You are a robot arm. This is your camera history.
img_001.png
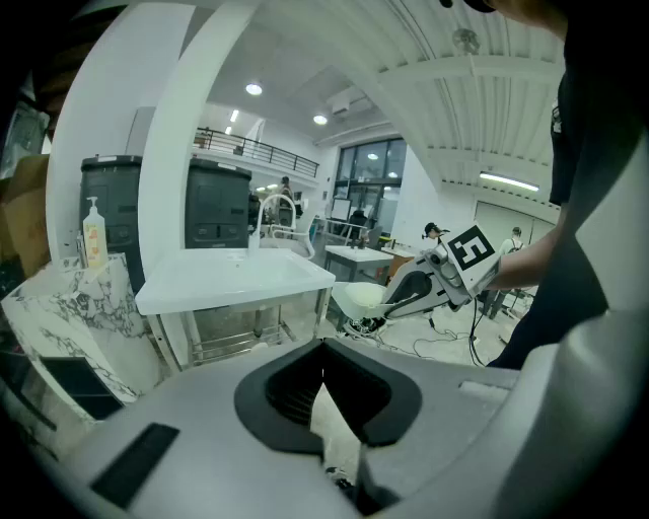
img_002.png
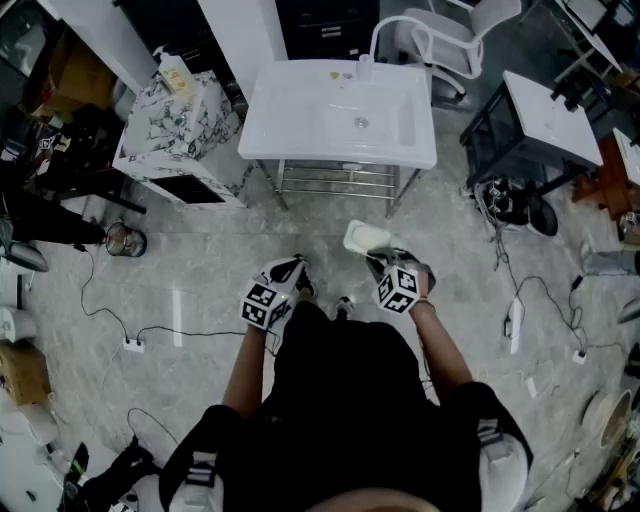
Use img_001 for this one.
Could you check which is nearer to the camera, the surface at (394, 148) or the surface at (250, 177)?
surface at (250, 177)
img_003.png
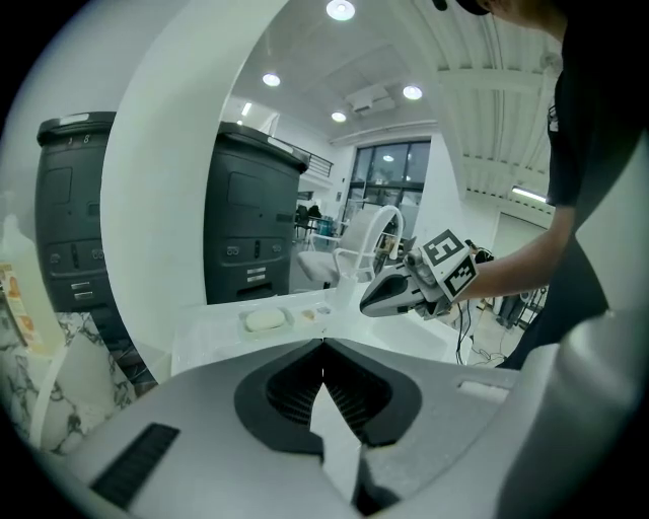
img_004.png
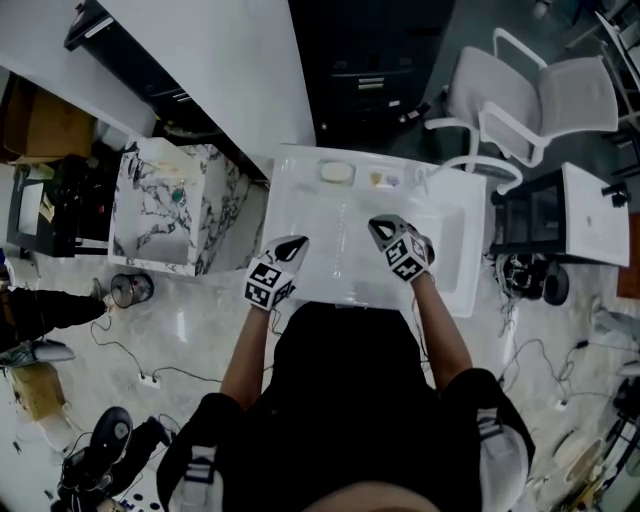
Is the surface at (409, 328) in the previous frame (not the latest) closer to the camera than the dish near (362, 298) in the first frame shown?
No.
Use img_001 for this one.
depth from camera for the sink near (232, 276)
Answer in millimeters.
714
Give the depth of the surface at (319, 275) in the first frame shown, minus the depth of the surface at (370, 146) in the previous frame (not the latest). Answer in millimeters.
-5016
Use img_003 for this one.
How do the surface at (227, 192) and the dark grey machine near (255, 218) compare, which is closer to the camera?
surface at (227, 192)
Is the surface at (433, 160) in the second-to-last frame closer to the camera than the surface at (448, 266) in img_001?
No.
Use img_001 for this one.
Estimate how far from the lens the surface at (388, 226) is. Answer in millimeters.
5258
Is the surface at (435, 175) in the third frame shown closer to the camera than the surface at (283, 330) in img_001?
No.
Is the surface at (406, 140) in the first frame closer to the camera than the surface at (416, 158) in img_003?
Yes.
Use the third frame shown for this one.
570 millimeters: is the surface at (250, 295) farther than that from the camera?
Yes.
